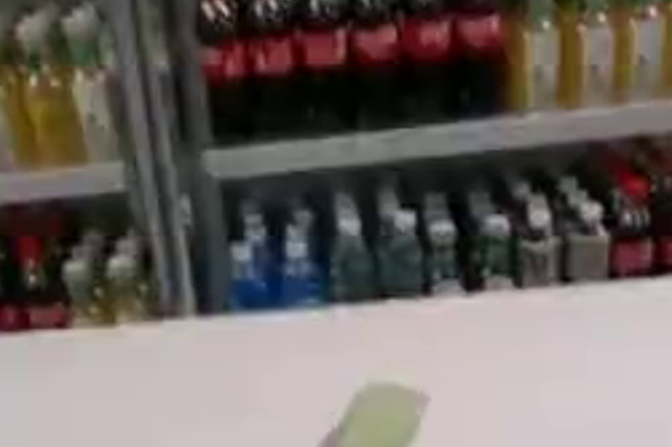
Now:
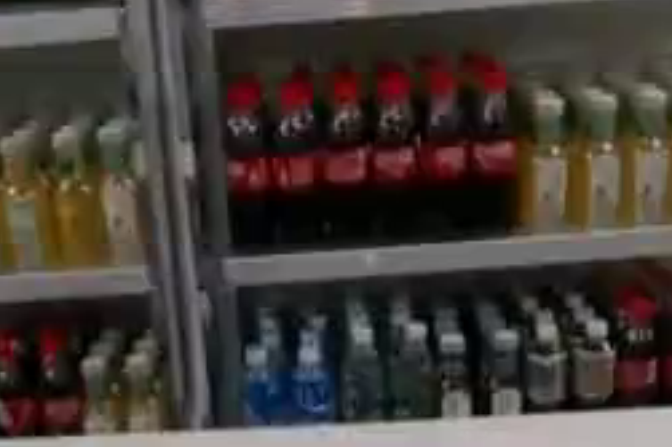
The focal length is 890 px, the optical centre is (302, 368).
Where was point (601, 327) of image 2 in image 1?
[595, 211]
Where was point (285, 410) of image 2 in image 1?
[274, 305]
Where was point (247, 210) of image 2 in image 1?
[225, 99]
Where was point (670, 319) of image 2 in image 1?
[666, 199]
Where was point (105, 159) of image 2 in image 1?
[74, 50]
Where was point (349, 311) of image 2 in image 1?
[335, 203]
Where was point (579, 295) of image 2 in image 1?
[573, 178]
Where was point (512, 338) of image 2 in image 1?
[504, 224]
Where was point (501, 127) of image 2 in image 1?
out of view
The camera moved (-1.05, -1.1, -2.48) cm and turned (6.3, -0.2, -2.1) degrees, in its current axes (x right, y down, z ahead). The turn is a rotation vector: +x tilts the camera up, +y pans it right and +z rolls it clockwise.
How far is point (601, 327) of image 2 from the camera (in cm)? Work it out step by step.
In image 1: (595, 211)
Lens distortion: small
With the camera's turn undone = (595, 211) rotated by (-6.3, 0.2, 2.1) degrees = (598, 321)
Disparity in y = 321 - 327 = -6 px, too small to triangulate
Depth by eye ≈ 132.9 cm
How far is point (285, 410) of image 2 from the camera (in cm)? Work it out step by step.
In image 1: (274, 305)
Lens distortion: small
With the camera's turn undone = (274, 305) rotated by (-6.3, 0.2, 2.1) degrees = (278, 402)
Disparity in y = 402 - 410 = -8 px, too small to triangulate
Depth by eye ≈ 136.2 cm
